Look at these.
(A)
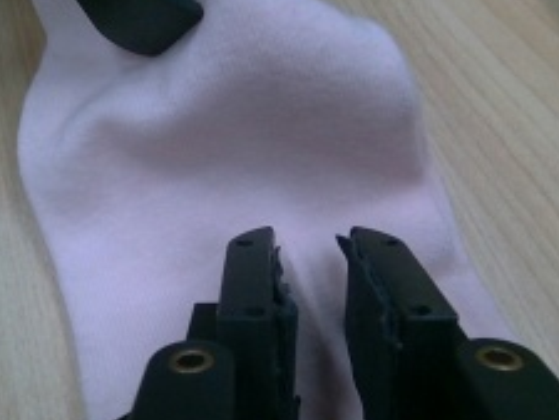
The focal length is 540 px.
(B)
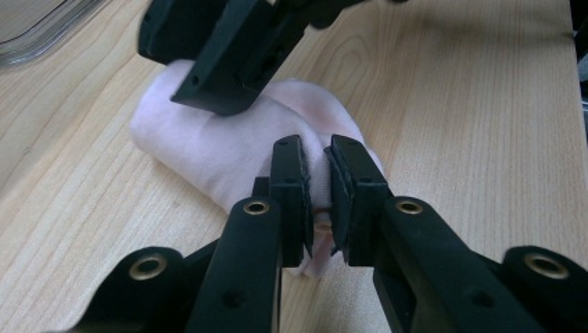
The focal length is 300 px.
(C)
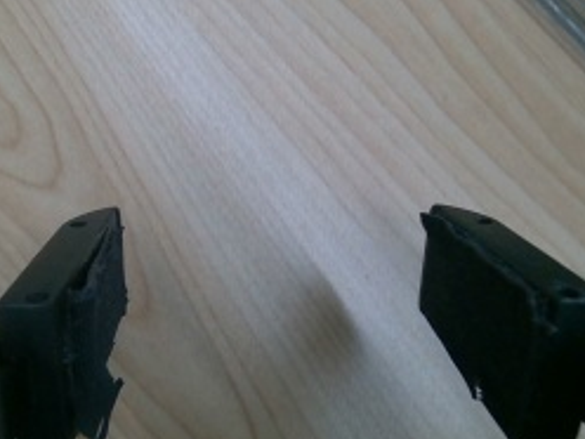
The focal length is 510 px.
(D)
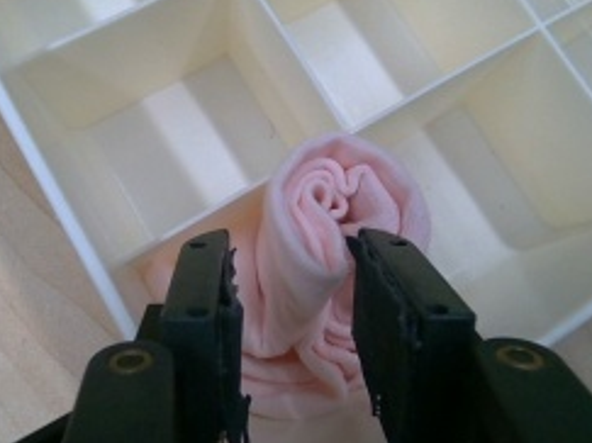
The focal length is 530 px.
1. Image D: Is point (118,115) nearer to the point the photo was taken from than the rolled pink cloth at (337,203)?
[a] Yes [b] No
[b] No
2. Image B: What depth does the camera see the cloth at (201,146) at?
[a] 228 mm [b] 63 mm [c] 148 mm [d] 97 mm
[d] 97 mm
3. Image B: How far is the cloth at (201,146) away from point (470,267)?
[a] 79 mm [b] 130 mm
[a] 79 mm
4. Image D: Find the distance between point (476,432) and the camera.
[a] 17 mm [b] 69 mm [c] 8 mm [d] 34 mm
[b] 69 mm
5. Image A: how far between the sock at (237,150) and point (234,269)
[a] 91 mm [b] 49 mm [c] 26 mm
[c] 26 mm
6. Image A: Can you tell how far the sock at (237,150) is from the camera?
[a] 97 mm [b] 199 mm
[a] 97 mm
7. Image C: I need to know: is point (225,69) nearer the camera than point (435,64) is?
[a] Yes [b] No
[a] Yes
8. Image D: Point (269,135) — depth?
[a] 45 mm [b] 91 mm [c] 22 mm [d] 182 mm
[d] 182 mm
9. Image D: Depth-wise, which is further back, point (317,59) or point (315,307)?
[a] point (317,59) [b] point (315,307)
[a] point (317,59)
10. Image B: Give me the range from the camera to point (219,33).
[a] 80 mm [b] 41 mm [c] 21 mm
[a] 80 mm
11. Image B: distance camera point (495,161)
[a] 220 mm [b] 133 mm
[b] 133 mm
